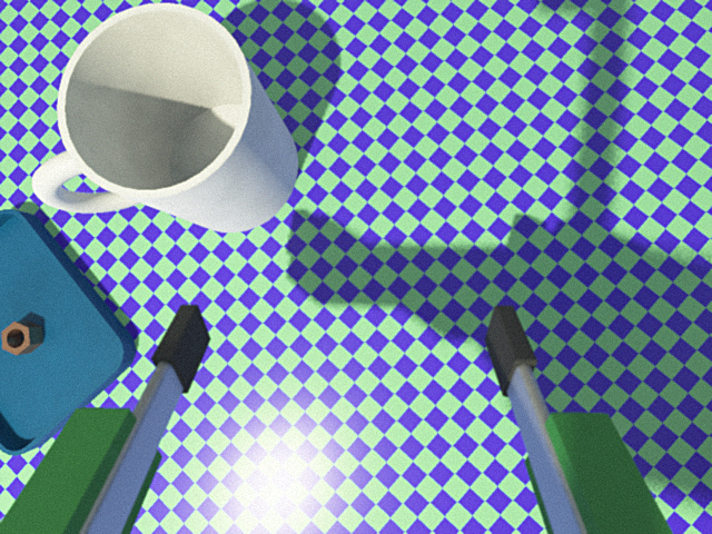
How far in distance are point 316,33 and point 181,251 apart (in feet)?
0.486

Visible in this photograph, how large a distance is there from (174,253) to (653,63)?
28.3cm

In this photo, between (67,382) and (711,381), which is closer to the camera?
(711,381)

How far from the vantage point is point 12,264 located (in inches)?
8.67

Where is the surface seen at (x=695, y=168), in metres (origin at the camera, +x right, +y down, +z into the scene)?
(0.177, -0.051, 0.197)

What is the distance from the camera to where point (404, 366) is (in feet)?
0.659

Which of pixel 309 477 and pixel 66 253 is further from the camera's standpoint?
pixel 66 253

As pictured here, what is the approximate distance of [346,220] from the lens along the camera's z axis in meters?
0.210

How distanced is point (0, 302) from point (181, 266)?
0.357 feet

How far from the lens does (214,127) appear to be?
216mm

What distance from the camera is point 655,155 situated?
7.84 inches

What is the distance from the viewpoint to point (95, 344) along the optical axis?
0.212 meters

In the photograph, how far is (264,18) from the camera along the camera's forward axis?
22.3 centimetres

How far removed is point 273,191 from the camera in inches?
7.46

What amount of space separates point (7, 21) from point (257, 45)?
0.534 feet

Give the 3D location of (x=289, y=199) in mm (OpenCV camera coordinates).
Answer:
(-37, -38, 213)
